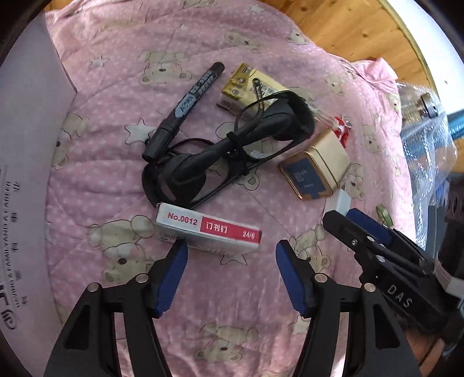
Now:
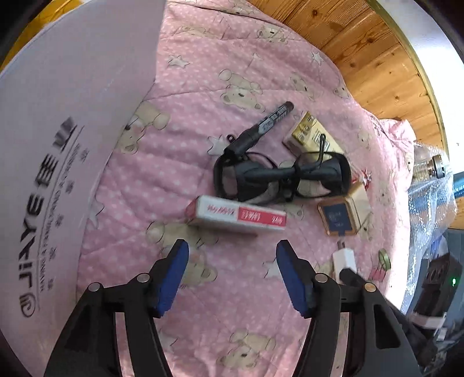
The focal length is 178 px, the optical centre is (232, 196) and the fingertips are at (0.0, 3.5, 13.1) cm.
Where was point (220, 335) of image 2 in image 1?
[188, 330]
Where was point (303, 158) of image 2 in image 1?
[245, 114]
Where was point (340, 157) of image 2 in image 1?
[287, 96]
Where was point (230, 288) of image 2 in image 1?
[182, 281]
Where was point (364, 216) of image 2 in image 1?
[341, 170]
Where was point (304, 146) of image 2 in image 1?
[241, 100]
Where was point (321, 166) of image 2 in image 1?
[265, 116]
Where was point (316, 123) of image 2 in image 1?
[255, 73]
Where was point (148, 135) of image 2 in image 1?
[74, 144]
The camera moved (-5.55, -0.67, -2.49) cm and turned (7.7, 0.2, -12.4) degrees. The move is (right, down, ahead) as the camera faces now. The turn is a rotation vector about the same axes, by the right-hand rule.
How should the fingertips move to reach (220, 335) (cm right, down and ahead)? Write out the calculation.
Match in image 1: (188, 330)
Lens distortion: too large to triangulate
Estimated depth ≈ 13.0 cm
Right of the camera ≈ -1.1 cm
Down from the camera ≈ 13.0 cm
From the fingertips = (right, down, depth) - fingertips = (-1.1, 13.0, 13.0) - (0.0, 3.5, 13.1) = (-1.1, 9.5, -0.1) cm
Is that point where the fingertips would close? no
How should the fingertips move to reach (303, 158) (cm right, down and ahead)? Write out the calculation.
Match in image 1: (245, 114)
Lens distortion: too large to triangulate
Estimated depth ≈ 17.9 cm
Right of the camera ≈ 7.8 cm
Down from the camera ≈ -4.1 cm
From the fingertips = (right, down, depth) - fingertips = (7.8, -4.1, 17.9) - (0.0, 3.5, 13.1) = (7.8, -7.6, 4.8) cm
Is that point where the fingertips would close? no
